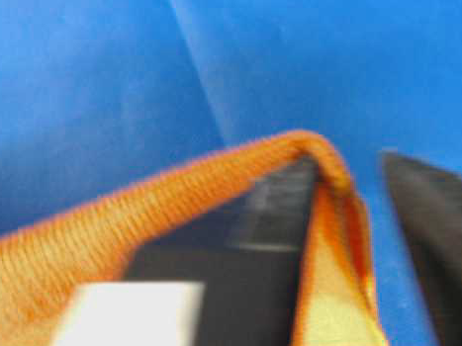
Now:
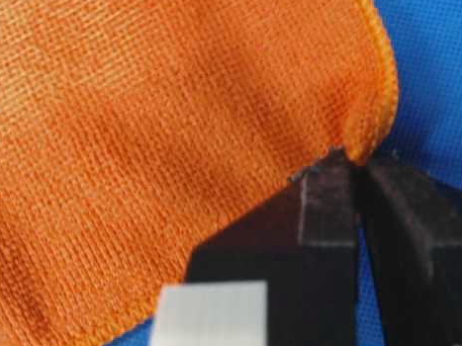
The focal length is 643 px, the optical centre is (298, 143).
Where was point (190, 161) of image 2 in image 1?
out of view
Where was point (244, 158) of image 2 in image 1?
out of view
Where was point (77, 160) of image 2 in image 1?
out of view
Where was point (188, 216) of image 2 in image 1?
out of view
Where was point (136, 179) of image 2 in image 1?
out of view
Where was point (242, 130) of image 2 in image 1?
out of view
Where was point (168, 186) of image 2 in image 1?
out of view
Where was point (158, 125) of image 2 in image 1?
out of view
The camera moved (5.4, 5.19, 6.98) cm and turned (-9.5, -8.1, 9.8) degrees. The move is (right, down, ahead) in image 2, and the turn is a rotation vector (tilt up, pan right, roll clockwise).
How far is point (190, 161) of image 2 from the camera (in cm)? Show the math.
Same point in image 1: out of view, so can't triangulate
Depth ≈ 16.7 cm
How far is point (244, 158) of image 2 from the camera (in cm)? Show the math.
Same point in image 1: out of view, so can't triangulate
Depth ≈ 16.6 cm
